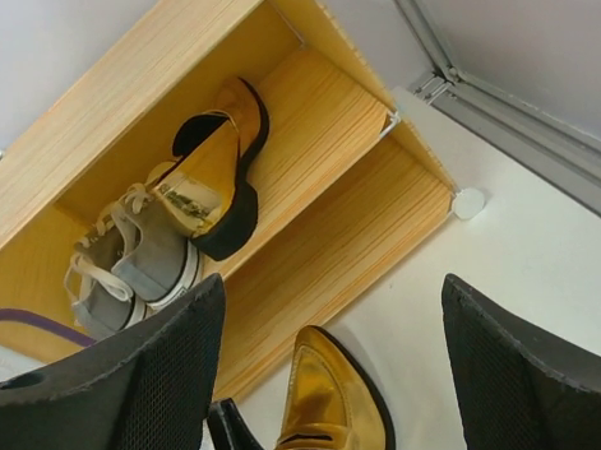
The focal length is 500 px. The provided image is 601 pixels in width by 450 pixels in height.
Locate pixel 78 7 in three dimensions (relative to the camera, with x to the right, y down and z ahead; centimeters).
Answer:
(-26.2, -25.9, 60.1)

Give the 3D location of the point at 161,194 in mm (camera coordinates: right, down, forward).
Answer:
(-127, -28, 469)

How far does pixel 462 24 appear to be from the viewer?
0.613m

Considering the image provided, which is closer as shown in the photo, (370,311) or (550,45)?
(550,45)

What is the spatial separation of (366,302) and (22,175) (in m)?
0.381

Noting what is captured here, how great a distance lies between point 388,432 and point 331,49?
1.242 feet

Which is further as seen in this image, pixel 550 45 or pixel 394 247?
pixel 394 247

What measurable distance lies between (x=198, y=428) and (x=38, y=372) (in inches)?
1.87

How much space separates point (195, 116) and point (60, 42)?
0.725ft

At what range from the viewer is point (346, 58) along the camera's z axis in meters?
0.459

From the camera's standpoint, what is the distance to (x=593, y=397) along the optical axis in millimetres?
59

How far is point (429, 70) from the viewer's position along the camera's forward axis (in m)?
0.768

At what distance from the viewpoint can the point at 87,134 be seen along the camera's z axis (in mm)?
448

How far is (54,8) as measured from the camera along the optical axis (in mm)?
595

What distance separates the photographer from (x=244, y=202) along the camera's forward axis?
513 mm

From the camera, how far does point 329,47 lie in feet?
1.644

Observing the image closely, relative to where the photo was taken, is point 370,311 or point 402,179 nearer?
point 370,311

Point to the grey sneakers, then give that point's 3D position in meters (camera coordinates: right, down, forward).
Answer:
(124, 267), at (-0.163, 0.039, 0.478)
